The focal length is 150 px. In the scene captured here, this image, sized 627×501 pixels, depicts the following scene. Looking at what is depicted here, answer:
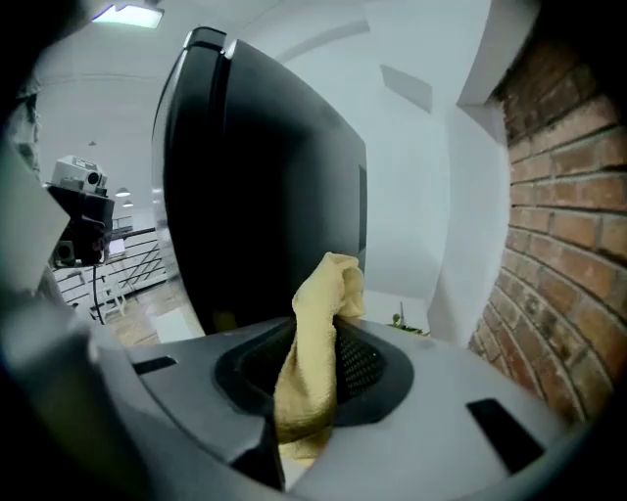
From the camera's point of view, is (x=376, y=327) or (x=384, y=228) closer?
(x=376, y=327)

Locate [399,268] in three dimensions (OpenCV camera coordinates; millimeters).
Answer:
(302, 82, 486)

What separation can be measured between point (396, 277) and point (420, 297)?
12.2 centimetres

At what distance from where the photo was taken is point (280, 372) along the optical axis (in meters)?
0.079

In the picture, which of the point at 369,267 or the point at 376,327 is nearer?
the point at 376,327

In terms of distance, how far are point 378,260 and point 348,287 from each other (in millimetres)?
466

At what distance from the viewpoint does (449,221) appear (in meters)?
0.361

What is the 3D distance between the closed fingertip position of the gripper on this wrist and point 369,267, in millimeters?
489

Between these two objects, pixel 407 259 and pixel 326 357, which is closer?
pixel 326 357

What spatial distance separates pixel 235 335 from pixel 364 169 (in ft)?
1.300

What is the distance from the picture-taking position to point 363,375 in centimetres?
6.0

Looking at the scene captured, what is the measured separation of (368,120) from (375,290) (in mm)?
686

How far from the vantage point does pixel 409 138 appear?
410 mm

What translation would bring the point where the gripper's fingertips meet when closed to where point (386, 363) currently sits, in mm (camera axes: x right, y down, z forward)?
(35, -7, -61)

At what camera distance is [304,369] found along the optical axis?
0.255ft

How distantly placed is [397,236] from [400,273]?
0.135 metres

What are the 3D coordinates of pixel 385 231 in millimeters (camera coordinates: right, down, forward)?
(253, -52, 500)

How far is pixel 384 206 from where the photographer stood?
49.1 centimetres

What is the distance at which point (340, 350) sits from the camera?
8.6 cm

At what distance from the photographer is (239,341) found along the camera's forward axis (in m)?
0.057

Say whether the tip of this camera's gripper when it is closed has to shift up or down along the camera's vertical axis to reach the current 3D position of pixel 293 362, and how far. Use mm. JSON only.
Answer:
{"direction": "down", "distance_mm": 25}

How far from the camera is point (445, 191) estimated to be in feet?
1.196

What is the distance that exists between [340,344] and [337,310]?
0.024 meters

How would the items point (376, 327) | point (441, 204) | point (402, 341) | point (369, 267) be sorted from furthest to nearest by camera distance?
1. point (369, 267)
2. point (441, 204)
3. point (376, 327)
4. point (402, 341)

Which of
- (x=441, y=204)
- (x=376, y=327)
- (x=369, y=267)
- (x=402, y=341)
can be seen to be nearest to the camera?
(x=402, y=341)

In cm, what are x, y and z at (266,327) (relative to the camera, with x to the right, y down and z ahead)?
(-2.8, 4.7, 7.7)

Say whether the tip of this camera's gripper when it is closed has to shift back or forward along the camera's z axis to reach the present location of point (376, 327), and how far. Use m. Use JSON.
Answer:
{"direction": "back", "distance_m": 0.029}
